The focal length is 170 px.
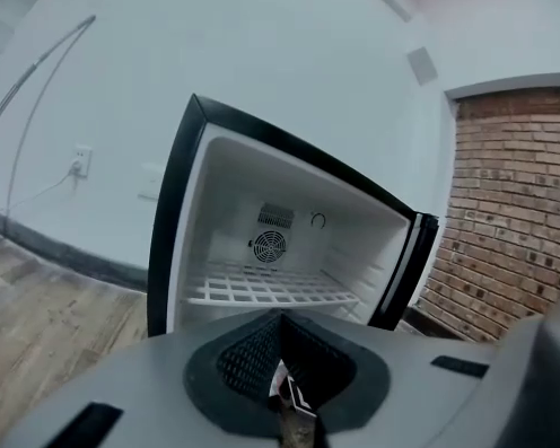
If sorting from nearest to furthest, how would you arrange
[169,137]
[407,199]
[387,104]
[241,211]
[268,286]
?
1. [268,286]
2. [241,211]
3. [169,137]
4. [387,104]
5. [407,199]

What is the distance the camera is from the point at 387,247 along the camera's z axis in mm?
320

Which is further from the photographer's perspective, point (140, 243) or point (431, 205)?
point (431, 205)

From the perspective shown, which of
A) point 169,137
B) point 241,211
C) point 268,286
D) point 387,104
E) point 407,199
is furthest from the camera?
point 407,199

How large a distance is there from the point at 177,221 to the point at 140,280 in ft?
1.67

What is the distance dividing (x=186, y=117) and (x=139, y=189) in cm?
43.9

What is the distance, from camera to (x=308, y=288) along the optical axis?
0.34 m

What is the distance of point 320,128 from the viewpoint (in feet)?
1.84

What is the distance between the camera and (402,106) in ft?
2.29

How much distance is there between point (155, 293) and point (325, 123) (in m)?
0.68

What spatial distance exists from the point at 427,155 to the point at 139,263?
1363 mm

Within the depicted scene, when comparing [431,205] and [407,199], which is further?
[407,199]

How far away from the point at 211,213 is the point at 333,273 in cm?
33.5

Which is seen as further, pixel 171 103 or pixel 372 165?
pixel 372 165

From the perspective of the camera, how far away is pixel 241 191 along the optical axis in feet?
1.16

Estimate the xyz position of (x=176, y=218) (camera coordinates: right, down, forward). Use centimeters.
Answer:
(-9.2, -0.5, 13.9)

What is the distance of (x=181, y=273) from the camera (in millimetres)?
155

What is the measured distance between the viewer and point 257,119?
14.4 cm

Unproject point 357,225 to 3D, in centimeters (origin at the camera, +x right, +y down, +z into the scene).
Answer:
(18.9, 0.2, 39.7)

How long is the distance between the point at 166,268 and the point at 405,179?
41.08 inches

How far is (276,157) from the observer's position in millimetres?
164

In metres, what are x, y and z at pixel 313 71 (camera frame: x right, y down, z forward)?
(0.126, -0.575, 0.512)

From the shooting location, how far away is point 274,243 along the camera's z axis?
1.325 feet
